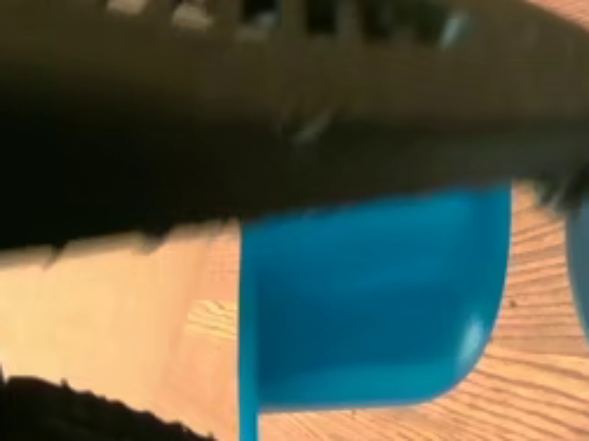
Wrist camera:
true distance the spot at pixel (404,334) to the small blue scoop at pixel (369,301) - 0.7 centimeters
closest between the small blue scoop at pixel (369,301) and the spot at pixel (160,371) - the small blue scoop at pixel (369,301)
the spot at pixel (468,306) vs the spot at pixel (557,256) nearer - the spot at pixel (468,306)
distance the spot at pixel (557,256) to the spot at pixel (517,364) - 5.4 centimeters
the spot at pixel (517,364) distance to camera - 35.4 centimeters
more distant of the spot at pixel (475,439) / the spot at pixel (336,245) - the spot at pixel (475,439)
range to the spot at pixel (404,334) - 11.0 centimeters
